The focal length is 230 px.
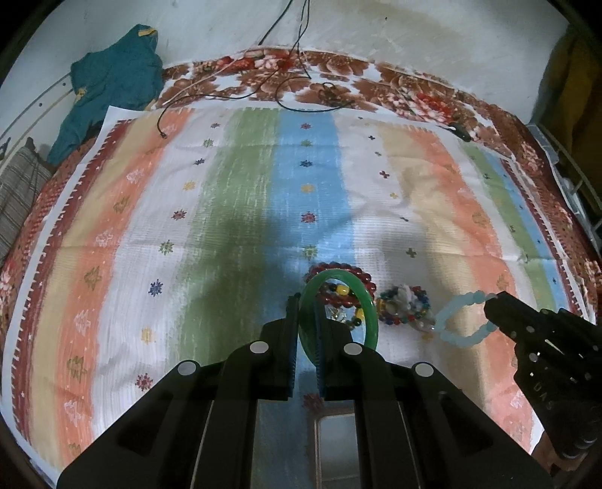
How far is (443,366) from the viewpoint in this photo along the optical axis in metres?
0.218

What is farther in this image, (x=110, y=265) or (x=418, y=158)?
(x=418, y=158)

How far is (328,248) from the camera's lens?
28.9cm

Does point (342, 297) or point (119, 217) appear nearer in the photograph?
point (342, 297)

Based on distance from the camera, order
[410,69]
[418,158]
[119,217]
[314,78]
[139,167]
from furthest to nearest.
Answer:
[410,69] → [314,78] → [418,158] → [139,167] → [119,217]

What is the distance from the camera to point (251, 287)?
0.255 metres

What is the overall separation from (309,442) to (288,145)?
1.459 ft

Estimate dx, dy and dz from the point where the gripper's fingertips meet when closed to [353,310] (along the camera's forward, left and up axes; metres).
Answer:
(0.121, -0.055, -0.036)

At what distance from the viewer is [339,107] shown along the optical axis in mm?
508

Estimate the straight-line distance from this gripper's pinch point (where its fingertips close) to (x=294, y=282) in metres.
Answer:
0.134

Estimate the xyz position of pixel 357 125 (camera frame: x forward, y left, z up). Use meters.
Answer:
(0.462, -0.119, 0.277)

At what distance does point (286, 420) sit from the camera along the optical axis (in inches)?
7.17

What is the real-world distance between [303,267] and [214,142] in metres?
0.302

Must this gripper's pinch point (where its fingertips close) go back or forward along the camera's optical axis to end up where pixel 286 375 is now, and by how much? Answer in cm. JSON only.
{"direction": "back", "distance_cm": 6.2}

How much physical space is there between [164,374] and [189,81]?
769 mm

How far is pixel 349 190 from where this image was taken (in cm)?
34.8

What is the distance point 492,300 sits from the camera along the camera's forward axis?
128 mm

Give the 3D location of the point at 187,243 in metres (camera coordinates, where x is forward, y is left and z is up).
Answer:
(0.272, 0.153, 0.005)

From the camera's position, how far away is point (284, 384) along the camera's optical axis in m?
0.065

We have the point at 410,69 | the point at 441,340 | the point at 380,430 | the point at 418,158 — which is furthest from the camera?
the point at 410,69

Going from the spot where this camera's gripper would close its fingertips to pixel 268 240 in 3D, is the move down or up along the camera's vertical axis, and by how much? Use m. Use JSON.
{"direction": "up", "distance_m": 0.045}

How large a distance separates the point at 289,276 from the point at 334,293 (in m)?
0.056

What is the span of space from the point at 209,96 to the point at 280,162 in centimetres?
36.4

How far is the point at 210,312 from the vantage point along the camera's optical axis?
0.232m

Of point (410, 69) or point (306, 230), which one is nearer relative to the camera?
point (306, 230)

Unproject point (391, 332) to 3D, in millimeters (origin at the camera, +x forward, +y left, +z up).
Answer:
(241, -99, -97)

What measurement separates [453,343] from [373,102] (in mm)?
618
